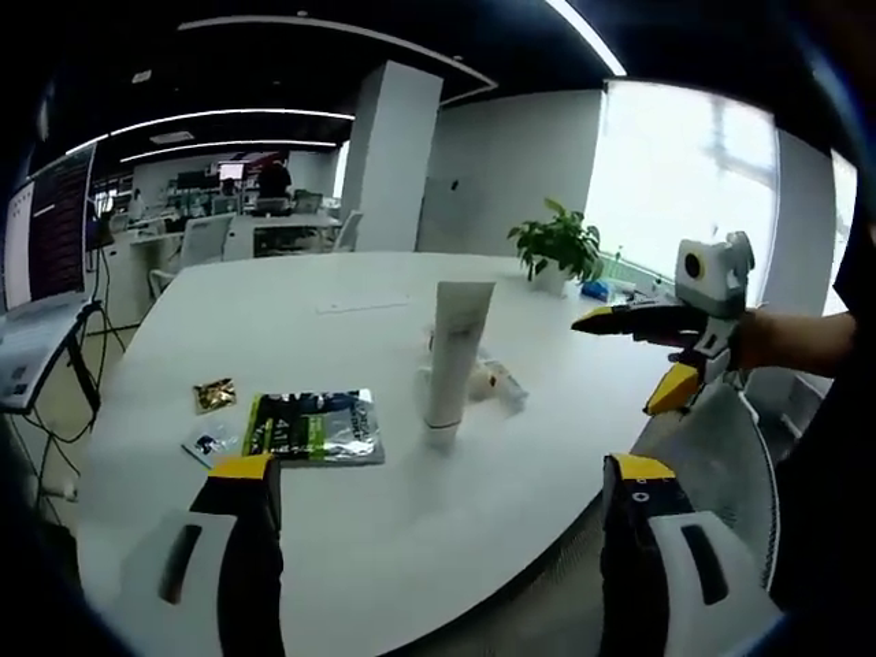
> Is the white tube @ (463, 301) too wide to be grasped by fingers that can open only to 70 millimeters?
No
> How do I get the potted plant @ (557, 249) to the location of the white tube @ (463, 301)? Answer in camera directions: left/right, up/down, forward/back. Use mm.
405 to the left, then 269 down, then 741 back
